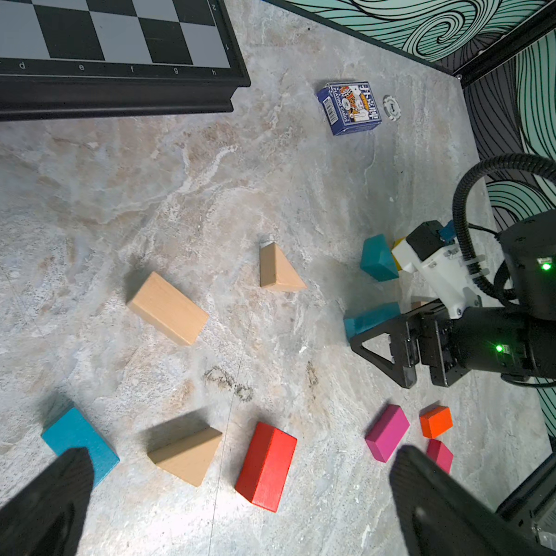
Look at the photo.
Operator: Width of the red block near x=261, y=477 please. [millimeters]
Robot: 38
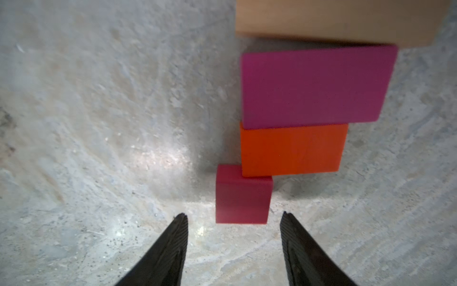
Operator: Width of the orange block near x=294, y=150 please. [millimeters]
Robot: 23
